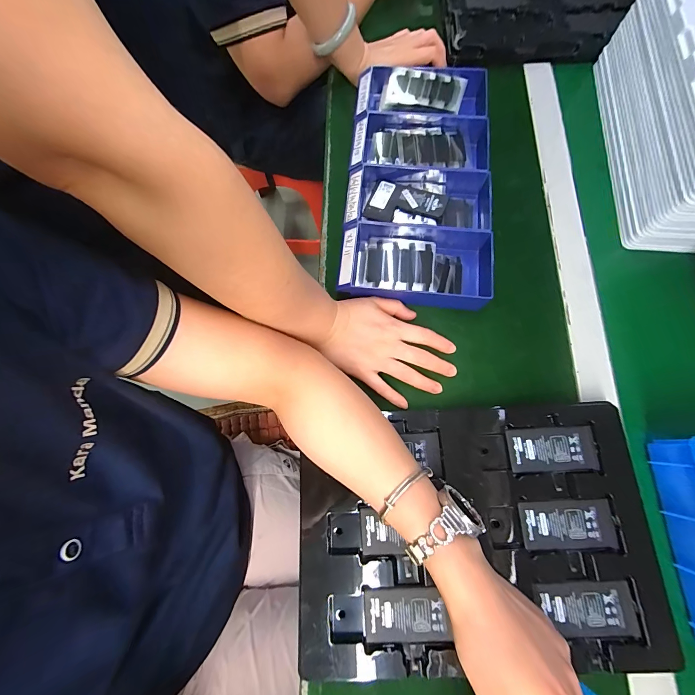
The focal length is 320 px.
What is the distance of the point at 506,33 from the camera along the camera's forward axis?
49.2 cm

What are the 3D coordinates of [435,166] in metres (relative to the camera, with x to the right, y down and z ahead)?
(0.114, -0.234, 0.417)

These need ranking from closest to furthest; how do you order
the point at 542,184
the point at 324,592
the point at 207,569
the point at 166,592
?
the point at 324,592 → the point at 166,592 → the point at 207,569 → the point at 542,184

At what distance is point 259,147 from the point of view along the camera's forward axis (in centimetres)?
71.7

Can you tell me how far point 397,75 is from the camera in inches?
17.65

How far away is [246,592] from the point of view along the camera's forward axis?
44.8 cm

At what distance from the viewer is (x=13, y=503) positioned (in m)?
0.177

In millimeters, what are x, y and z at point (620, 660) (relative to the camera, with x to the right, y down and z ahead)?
(236, 270, 279)

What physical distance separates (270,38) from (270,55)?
1.9cm

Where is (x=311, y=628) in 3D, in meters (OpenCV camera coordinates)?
(-0.032, 0.256, 0.294)

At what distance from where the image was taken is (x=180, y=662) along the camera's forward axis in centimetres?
35.5

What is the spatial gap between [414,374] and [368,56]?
48.3 cm

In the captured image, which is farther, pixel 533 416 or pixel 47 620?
pixel 533 416

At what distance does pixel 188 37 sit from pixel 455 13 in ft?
1.379

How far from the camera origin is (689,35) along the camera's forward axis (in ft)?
1.134

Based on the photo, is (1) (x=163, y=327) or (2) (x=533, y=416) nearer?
(1) (x=163, y=327)

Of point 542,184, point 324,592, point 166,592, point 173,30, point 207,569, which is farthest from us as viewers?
point 173,30

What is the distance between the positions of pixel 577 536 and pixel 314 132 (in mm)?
790

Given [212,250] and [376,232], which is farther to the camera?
[376,232]

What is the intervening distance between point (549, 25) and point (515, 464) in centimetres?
64.7

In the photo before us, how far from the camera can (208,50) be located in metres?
0.532

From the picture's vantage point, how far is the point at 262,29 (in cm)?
45.4

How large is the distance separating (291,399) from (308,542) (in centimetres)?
14.3
